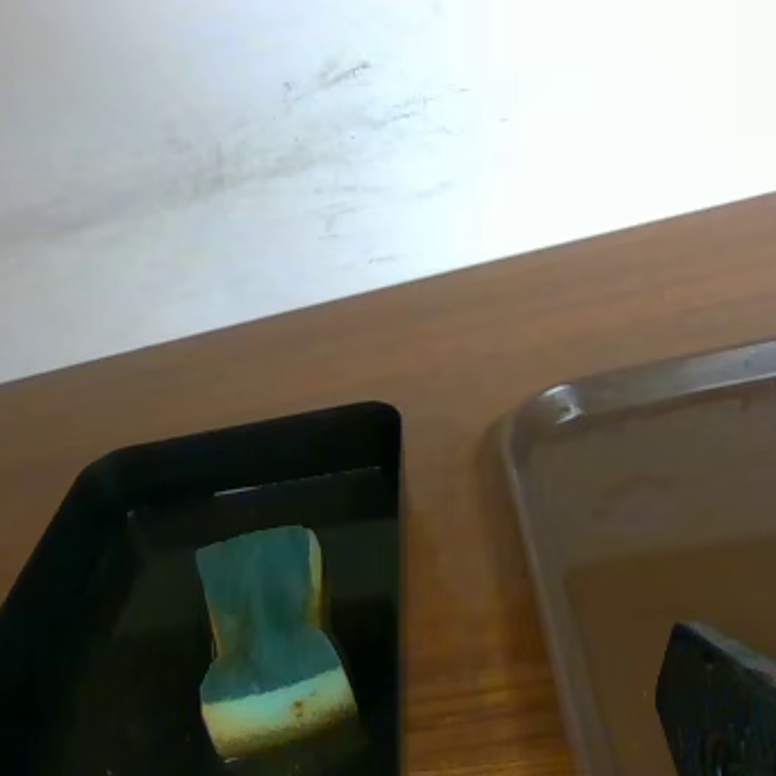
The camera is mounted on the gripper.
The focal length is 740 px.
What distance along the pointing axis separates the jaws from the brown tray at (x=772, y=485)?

Approx. 19.6 centimetres.

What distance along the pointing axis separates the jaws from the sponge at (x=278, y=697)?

Approx. 12.3 centimetres.

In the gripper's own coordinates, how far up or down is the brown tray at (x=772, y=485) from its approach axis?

Down by 9.6 centimetres.

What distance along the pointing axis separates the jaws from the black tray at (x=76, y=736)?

Approx. 14.9 centimetres.

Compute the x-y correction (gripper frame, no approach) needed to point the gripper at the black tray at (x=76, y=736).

Left by 9.6 centimetres and down by 19.2 centimetres.

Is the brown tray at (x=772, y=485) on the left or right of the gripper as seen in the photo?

Right.

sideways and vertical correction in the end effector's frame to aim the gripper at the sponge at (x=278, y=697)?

Left by 0.8 centimetres and down by 14.0 centimetres.

